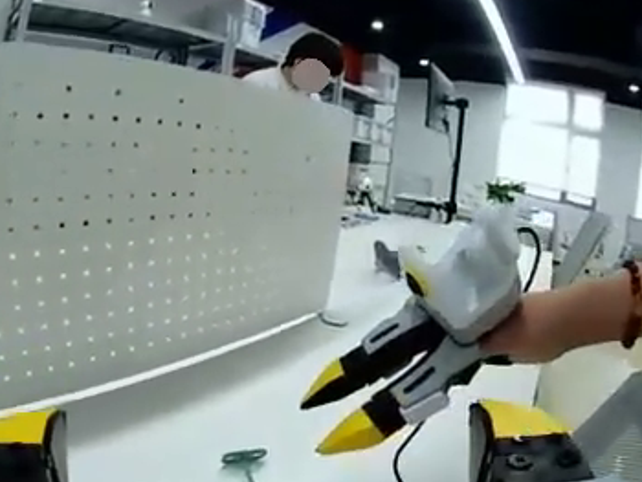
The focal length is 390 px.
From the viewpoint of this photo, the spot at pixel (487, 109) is 5.406 m away.
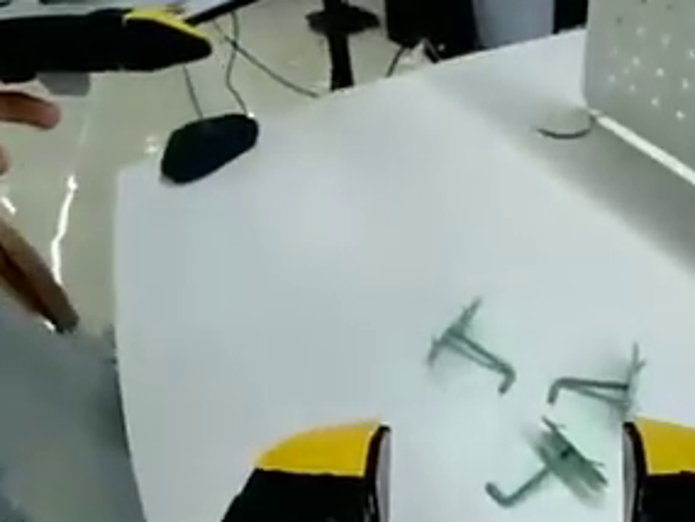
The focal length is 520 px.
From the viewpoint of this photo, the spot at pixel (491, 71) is 0.520 m away.
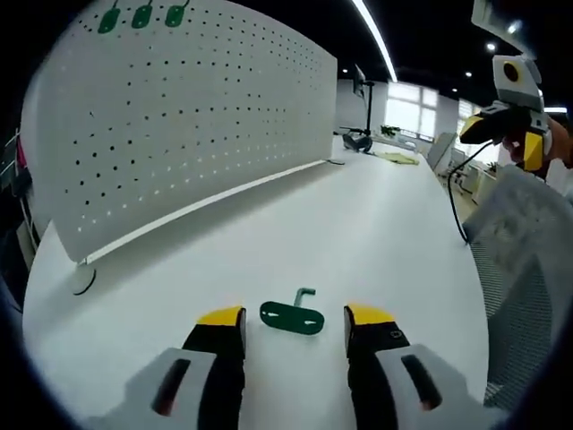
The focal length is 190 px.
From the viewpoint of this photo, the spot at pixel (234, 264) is 0.178 m away.
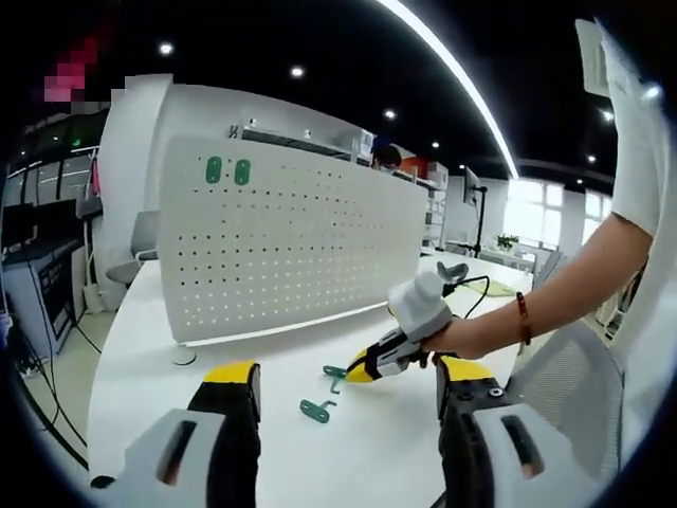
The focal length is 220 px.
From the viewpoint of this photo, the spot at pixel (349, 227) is 0.508 m away.
